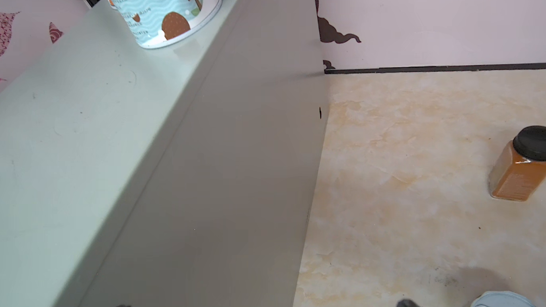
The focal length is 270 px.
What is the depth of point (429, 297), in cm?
35.3
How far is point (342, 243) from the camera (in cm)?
42.5
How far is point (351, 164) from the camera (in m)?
0.501
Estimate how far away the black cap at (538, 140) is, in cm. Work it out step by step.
Actual size ≈ 4.2 cm
Opposite edges: (534, 160), (542, 126)
Size in pixels = sqrt((542 - 534)^2 + (160 - 126)^2) = 35 px
Distance from the camera = focal length * actual size / size in pixels = 270 * 4.2 / 35 = 32.4 cm
